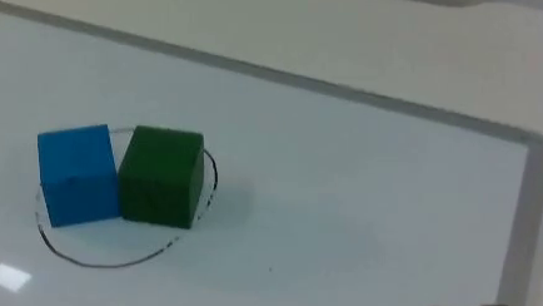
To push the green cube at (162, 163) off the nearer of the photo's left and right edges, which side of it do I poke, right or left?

Right.

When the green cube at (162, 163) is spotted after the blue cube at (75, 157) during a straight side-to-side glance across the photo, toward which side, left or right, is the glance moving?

Right.

